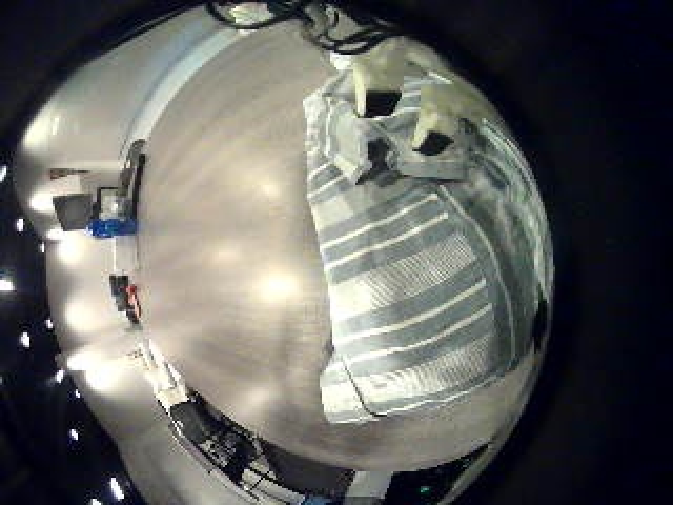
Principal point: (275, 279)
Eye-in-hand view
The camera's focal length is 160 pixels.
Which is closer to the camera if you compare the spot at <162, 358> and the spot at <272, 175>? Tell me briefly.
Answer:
Going with the spot at <272, 175>.
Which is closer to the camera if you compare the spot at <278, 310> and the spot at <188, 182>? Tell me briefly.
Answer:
Going with the spot at <278, 310>.
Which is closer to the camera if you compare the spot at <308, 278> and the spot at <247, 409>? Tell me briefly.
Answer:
Going with the spot at <308, 278>.
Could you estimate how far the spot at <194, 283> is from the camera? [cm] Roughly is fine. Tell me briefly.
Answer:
It's roughly 26 centimeters from the lens.
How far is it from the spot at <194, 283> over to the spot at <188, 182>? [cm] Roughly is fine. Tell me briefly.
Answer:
19 centimeters
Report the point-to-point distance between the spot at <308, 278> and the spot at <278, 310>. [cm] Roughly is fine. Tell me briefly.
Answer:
About 5 centimeters.
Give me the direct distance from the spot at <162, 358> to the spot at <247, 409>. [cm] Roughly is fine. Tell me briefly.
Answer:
I'd say 218 centimeters.
